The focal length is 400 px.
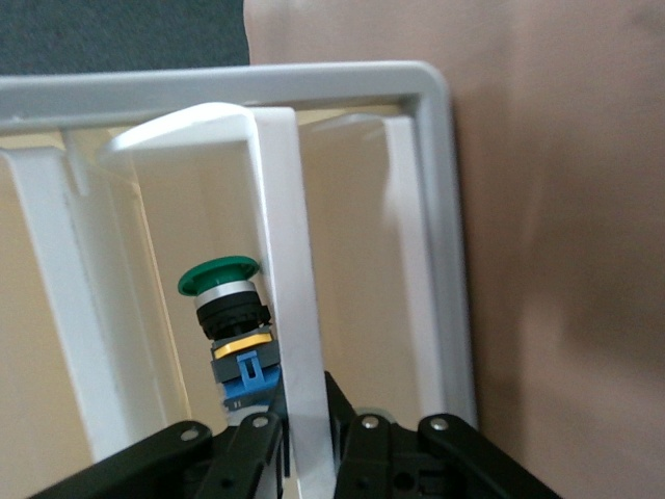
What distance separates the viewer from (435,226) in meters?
0.175

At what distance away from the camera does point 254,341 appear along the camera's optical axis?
147mm

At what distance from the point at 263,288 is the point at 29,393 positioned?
118mm

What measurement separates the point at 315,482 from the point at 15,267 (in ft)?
0.463

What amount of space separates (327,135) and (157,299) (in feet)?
0.443

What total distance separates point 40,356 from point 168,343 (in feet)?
0.246

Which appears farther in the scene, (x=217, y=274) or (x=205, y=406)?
(x=205, y=406)

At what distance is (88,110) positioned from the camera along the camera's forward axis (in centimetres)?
12.1

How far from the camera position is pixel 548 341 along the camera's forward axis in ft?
0.494

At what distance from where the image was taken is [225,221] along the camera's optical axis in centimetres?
24.4

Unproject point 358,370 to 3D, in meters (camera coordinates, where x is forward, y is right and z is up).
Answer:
(0.272, 0.016, -0.079)

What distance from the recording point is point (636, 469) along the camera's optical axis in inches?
4.99

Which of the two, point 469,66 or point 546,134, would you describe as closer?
point 546,134

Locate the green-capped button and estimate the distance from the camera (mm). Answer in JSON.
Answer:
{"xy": [223, 312], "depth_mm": 152}

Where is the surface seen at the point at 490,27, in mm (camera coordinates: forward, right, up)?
(149, 58, 84)

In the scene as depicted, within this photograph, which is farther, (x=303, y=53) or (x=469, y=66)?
(x=303, y=53)

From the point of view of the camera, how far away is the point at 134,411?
161mm

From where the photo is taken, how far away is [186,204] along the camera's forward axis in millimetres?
243
